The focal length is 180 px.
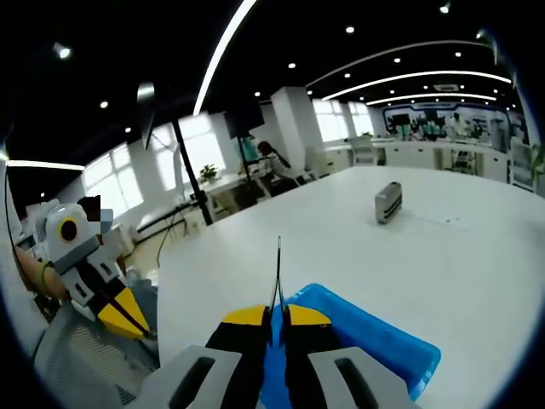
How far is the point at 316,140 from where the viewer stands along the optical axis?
375.2cm

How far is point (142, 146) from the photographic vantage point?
9.931 ft

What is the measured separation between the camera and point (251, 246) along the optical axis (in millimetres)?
430

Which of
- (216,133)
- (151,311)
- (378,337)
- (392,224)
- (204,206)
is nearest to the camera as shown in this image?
(378,337)

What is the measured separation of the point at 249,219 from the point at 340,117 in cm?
559.2

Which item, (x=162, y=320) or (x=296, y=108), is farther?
(x=296, y=108)

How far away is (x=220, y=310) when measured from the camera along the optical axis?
0.251 metres

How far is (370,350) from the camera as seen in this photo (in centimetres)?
12.5

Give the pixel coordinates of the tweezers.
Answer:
(278, 268)

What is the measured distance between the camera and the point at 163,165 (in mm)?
3363

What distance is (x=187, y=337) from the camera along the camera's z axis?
0.202 m

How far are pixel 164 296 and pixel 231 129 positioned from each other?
6.258ft

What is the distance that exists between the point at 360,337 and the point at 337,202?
1.509 feet

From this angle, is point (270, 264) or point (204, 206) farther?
point (204, 206)

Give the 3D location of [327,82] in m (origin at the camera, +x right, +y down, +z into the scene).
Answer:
(1.298, -3.344, 3.375)

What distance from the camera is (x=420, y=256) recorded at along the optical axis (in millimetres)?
226

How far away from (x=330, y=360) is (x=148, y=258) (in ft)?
10.483

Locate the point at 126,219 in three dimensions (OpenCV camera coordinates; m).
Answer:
(-3.399, 0.033, 3.105)

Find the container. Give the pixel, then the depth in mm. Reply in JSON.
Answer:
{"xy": [379, 341], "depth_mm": 116}
